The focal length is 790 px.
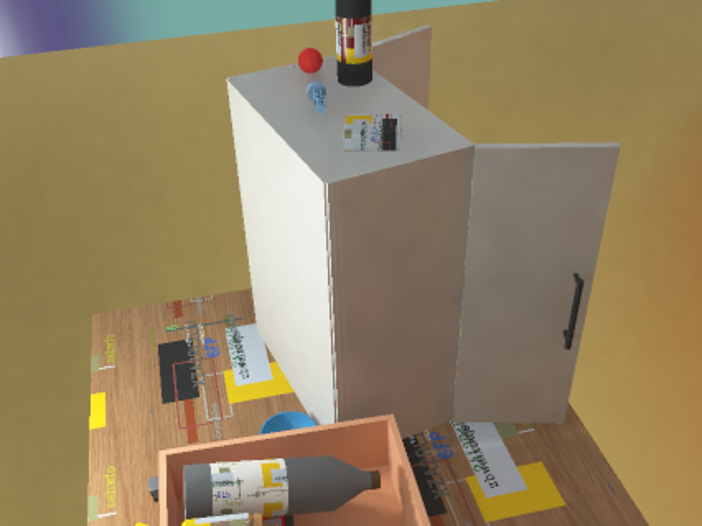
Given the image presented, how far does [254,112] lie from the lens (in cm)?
130.3

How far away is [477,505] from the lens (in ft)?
4.412

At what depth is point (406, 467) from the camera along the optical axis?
1.263 metres

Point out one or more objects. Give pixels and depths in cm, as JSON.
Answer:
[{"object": "bottle", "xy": [272, 487], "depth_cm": 119.5}]

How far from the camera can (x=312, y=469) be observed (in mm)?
1224

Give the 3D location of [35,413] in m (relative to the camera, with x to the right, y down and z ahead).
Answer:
(-1.009, 0.479, 2.487)

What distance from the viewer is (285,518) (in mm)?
1269

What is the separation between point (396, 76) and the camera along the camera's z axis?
62.55 inches

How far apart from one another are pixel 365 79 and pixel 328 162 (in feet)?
0.914

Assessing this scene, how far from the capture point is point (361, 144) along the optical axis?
3.814ft

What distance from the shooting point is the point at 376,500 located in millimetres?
1352

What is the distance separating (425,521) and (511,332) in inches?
14.43

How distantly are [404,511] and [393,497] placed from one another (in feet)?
0.169

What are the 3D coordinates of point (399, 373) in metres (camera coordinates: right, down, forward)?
(0.084, 0.191, 1.367)
